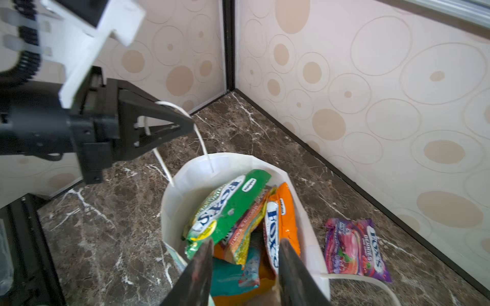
Q: left/right distance from the fingertips to the pink-purple packet seen at column 355, row 249
A: 0.268 metres to the right
Q: Quick check: fingertips to the pink-purple packet seen at column 355, row 249, along the approach axis, how far?
A: 0.203 metres
